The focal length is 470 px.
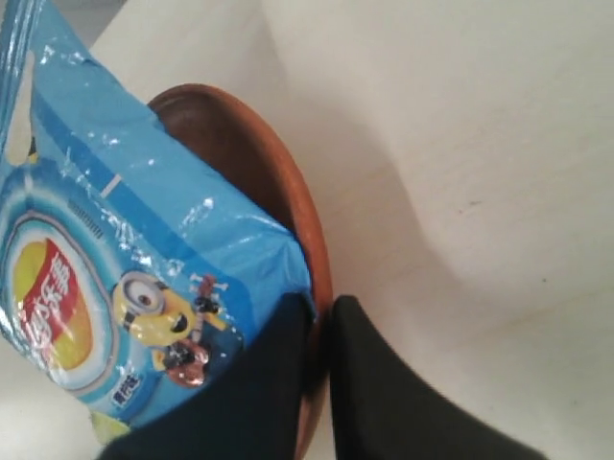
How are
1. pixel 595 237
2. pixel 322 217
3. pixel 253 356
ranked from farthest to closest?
pixel 322 217 → pixel 595 237 → pixel 253 356

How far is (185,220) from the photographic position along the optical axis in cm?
10.7

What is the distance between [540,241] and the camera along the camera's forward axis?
4.55 inches

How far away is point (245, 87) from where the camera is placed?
7.14 inches

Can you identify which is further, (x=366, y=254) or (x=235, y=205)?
(x=366, y=254)

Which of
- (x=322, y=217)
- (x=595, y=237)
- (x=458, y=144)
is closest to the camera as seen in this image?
(x=595, y=237)

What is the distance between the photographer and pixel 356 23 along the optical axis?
0.494 feet

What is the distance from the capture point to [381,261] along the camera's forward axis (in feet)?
0.47

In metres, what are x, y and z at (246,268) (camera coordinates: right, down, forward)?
(-0.013, 0.013, 0.106)

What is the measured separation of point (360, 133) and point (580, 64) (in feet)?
0.20

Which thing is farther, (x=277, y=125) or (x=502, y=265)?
(x=277, y=125)

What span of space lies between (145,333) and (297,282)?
38 millimetres

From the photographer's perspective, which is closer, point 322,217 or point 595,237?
point 595,237

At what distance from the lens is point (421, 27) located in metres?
0.14

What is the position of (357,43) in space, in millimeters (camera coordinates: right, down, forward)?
(16, -53, 150)

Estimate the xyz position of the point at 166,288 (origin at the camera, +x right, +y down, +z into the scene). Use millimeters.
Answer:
(-32, 18, 108)

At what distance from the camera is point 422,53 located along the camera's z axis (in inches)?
5.37

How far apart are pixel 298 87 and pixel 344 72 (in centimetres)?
1.9

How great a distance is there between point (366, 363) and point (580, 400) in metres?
0.06

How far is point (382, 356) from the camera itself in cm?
8.6

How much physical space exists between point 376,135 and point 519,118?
0.134 feet

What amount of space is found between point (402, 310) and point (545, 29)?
0.08 metres

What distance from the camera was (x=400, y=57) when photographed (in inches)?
5.54
